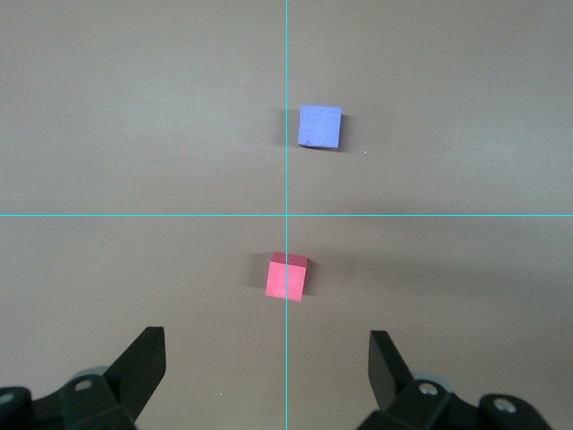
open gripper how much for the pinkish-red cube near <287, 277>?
~61 mm

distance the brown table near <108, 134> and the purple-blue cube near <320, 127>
~375 mm

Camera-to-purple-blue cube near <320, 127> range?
~524 mm

